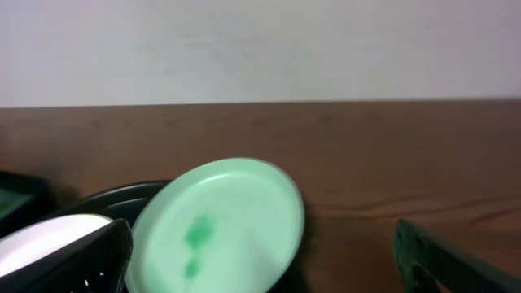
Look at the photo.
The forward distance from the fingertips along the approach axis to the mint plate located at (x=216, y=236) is 5.4 inches.
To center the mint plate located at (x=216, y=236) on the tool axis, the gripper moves 1.7 inches to the left and 5.0 inches down.
